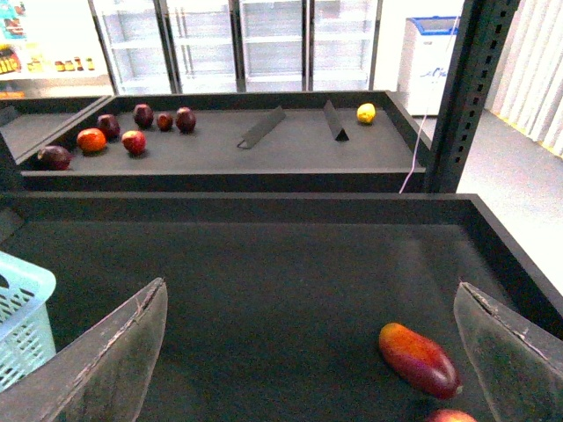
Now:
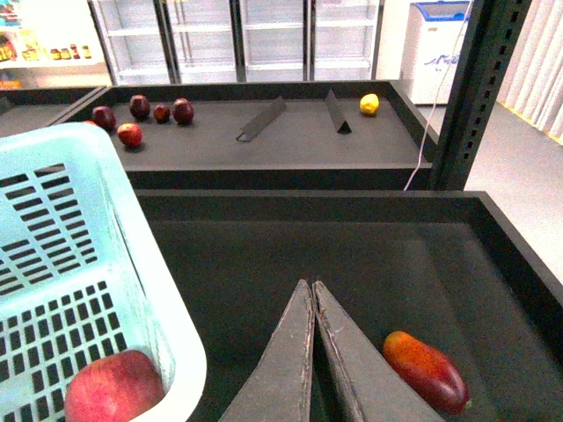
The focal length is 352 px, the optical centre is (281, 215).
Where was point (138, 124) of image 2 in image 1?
[142, 131]
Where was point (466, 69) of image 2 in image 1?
[456, 77]
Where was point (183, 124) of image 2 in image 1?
[186, 132]
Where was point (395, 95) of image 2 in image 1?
[391, 104]
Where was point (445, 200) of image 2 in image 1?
[438, 202]
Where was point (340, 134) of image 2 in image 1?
[338, 141]
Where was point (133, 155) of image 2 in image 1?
[137, 160]
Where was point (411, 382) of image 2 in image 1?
[405, 370]
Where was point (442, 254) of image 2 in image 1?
[435, 253]
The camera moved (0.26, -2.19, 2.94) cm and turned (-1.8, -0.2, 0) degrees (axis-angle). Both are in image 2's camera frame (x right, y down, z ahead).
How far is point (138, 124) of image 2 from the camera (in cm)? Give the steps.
Same point in image 1: (142, 131)
Lens distortion: small
Corrected for the turn = (142, 131) rotated by (1.8, 0.2, 0) degrees = (142, 119)
Parallax in y = 119 - 124 = -5 px, too small to triangulate
Depth ≈ 127.7 cm
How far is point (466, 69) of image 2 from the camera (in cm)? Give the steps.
Same point in image 1: (456, 77)
Lens distortion: small
Corrected for the turn = (456, 77) rotated by (1.8, 0.2, 0) degrees = (460, 64)
Parallax in x = 460 - 466 = -6 px, too small to triangulate
Depth ≈ 63.7 cm
